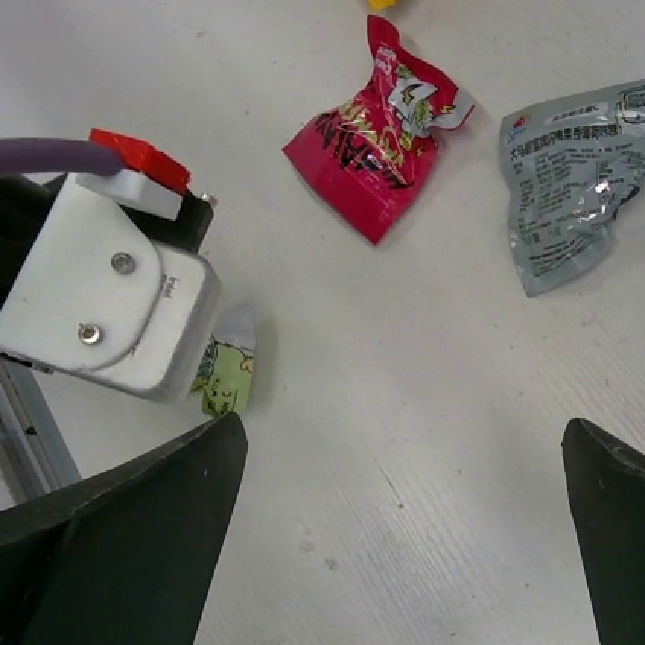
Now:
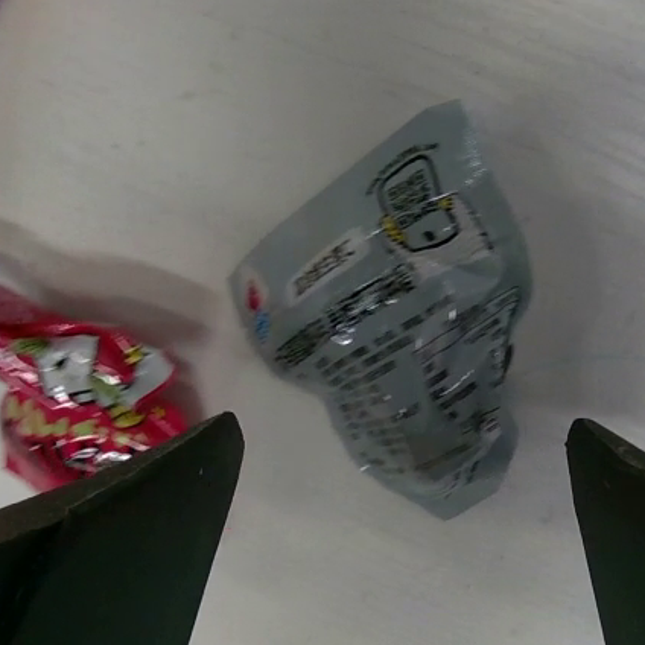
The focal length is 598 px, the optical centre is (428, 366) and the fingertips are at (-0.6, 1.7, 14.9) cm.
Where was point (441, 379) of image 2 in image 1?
[604, 176]
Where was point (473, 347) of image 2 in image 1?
[628, 169]
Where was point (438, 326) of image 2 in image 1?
[617, 154]
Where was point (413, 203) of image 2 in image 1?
[639, 100]
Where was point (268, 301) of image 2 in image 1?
[531, 122]
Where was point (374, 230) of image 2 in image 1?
[615, 105]
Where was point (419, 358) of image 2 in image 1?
[599, 164]
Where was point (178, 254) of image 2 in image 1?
[487, 94]
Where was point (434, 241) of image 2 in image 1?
[638, 120]
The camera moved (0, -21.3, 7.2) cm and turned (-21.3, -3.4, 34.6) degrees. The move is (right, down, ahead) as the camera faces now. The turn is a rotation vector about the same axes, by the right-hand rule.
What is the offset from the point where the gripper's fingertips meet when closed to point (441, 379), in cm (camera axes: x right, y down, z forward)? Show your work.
Same point in image 1: (604, 176)
Lens distortion: small
Without the rotation = (604, 176) rotated by (21.3, 3.4, -34.6) degrees = (436, -215)
Shift in y = -215 − 379 = -594 px
Pixels from centre = -215 − 366 = -581 px
Depth = (focal length × move down − pixels from centre × move ahead) / shift = (598 × (-21.3) − (-581) × 7.2) / (-594) = (-12737.4 − (-4183.2)) / (-594) = -8554.2 / (-594) = 14.4 cm
Right of the camera = (x − centre x) × depth / focal length = (441 − 428) × 14.4 / 598 = 0.3 cm
Down from the camera = (y − centre y) × depth / focal length = (379 − 366) × 14.4 / 598 = 0.3 cm
From the fingertips = (right, down, depth) − fingertips = (0.3, 0.3, 14.4) − (-0.6, 1.7, 14.9) = (0.9, -1.4, -0.5) cm
Between the fingers? maybe
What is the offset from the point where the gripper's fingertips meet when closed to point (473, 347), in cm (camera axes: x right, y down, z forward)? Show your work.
Same point in image 1: (628, 169)
Lens distortion: small
Without the rotation = (628, 169) rotated by (21.3, 3.4, -34.6) degrees = (456, -247)
Shift in y = -247 − 347 = -594 px
Pixels from centre = -247 − 366 = -613 px
Depth = (focal length × move down − pixels from centre × move ahead) / shift = (598 × (-21.3) − (-613) × 7.2) / (-594) = (-12737.4 − (-4413.6)) / (-594) = -8323.8 / (-594) = 14.0 cm
Right of the camera = (x − centre x) × depth / focal length = (473 − 428) × 14.0 / 598 = 1.1 cm
Down from the camera = (y − centre y) × depth / focal length = (347 − 366) × 14.0 / 598 = -0.4 cm
From the fingertips = (right, down, depth) − fingertips = (1.1, -0.4, 14.0) − (-0.6, 1.7, 14.9) = (1.7, -2.1, -0.9) cm
Between the fingers? no
